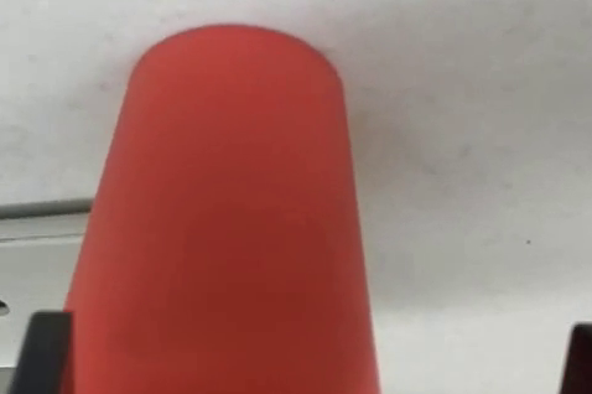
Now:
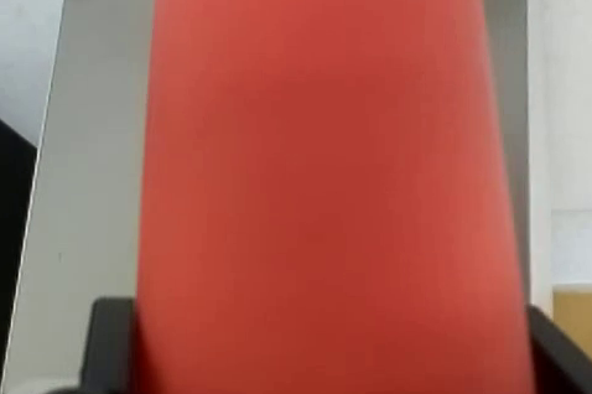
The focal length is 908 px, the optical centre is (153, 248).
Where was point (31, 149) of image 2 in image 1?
out of view
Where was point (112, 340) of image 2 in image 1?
on the gripper
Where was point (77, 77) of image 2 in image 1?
out of view
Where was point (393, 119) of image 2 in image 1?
out of view
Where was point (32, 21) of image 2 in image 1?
out of view
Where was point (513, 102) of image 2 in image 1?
out of view
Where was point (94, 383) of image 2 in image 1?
on the gripper
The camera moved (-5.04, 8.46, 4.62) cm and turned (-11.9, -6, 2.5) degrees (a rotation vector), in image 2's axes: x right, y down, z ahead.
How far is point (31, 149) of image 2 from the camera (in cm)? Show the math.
Same point in image 1: out of view, so can't triangulate
Depth by eye ≈ 61.0 cm
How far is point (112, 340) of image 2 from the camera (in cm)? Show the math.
Same point in image 1: it moves with the camera, so can't triangulate
Depth by eye ≈ 14.2 cm
